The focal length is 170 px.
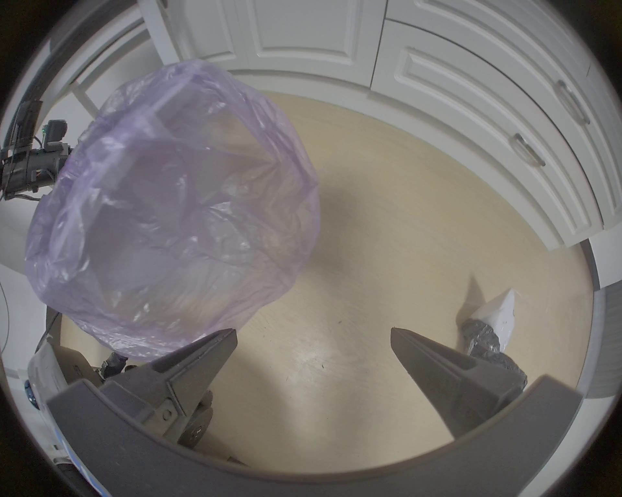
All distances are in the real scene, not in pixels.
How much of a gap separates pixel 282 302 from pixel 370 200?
0.239 meters

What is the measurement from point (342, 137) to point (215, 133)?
1.041 feet

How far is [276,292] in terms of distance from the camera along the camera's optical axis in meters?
0.259

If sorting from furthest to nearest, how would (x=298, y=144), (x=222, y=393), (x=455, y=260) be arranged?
1. (x=298, y=144)
2. (x=455, y=260)
3. (x=222, y=393)

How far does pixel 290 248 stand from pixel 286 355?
0.545 ft

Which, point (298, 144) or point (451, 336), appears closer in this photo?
point (451, 336)

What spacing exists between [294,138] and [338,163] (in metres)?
0.130

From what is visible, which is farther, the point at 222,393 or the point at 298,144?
the point at 298,144

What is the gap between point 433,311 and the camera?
236 mm

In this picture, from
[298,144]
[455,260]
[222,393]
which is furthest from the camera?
[298,144]

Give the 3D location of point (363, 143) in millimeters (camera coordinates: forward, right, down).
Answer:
(346, 124, -246)

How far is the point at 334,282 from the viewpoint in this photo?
258mm

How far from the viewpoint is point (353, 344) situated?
0.229 metres

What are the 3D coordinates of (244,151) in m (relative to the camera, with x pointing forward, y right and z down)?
(0.312, -0.141, -0.206)

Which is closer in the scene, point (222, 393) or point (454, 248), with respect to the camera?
point (222, 393)

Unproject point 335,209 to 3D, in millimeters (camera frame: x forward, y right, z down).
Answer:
(295, 44, -69)

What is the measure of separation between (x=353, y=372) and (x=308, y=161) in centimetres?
39.6

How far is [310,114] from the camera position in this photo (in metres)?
0.387

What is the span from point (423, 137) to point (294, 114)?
35.5 cm

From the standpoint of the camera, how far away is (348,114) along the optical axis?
384 millimetres

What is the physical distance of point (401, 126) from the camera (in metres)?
0.355

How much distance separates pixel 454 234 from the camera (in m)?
0.275

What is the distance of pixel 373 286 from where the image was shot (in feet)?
0.832
